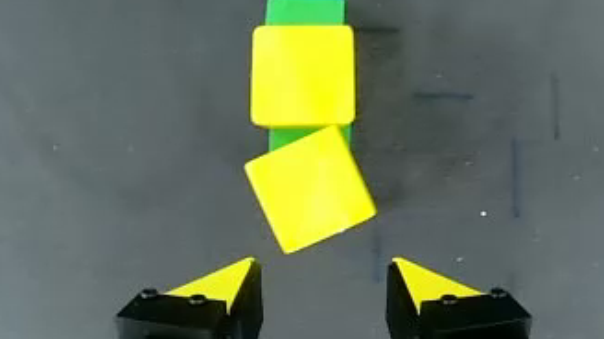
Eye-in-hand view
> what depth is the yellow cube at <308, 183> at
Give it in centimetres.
11.2
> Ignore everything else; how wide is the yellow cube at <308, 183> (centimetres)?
3.0
